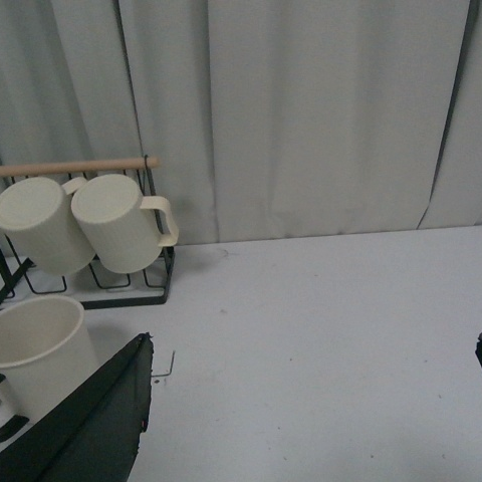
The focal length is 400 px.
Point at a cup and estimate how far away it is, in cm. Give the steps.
Pixel: (112, 213)
Edge pixels: (101, 176), (152, 261)
Apparent span = √((152 - 101)² + (261 - 176)²) = 99 px
Physical span ≈ 11.6 cm
Depth = focal length · physical span / apparent span = 400 · 11.6 / 99 = 46.9 cm
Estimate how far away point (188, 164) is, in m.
0.56
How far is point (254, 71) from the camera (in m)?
0.49
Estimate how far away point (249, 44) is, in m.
0.47
